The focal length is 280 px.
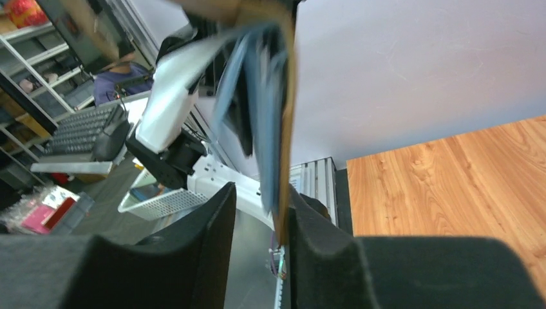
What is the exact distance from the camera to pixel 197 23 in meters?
0.286

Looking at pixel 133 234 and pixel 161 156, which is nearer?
pixel 161 156

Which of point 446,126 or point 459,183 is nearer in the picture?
point 459,183

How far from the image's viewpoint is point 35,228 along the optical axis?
2.806m

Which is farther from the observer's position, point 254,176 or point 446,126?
point 254,176

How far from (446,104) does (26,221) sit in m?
3.663

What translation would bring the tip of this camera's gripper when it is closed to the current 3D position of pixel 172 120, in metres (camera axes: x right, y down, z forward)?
(-0.137, -0.067, 0.254)

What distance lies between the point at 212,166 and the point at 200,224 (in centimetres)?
42.7

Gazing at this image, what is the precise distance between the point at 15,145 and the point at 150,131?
4.834 m

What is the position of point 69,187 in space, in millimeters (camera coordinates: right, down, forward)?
(-2954, 502, 4041)

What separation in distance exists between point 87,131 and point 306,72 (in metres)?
0.524

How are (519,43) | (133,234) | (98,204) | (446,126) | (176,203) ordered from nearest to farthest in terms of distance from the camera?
(519,43)
(446,126)
(176,203)
(133,234)
(98,204)

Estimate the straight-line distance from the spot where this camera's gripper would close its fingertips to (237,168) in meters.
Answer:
0.731

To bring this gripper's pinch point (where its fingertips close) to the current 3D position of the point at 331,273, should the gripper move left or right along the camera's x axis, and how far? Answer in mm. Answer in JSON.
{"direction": "right", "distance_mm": 16}

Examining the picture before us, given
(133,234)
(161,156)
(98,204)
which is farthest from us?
(98,204)

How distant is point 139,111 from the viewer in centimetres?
58.6

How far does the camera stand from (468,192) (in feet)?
1.772

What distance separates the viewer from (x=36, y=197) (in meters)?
3.062

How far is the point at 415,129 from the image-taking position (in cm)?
70.5

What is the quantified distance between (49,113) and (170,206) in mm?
3907

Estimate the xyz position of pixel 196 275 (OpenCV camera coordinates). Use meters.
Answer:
(-0.018, 0.031, 0.069)

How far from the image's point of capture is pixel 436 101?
0.653 m

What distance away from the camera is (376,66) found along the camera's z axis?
2.054 feet

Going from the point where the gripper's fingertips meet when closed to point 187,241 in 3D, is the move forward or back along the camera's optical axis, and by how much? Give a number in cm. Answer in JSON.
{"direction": "back", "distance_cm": 7.8}

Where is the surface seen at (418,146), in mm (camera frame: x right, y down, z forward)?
(372, -16, 691)

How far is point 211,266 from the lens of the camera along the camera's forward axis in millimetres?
86

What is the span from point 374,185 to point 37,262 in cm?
68.2
